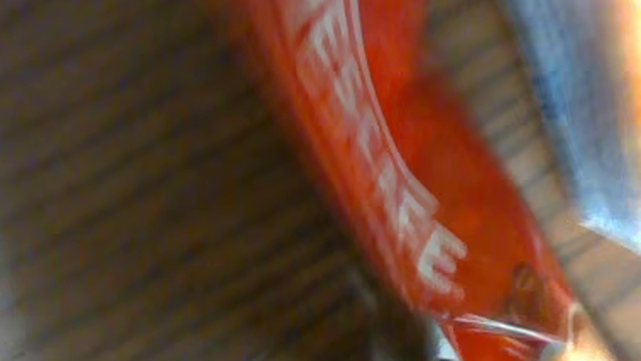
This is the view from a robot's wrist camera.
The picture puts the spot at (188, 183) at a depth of 8.3 cm.
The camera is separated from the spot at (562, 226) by 9.3 cm.
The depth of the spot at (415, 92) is 8.3 cm.
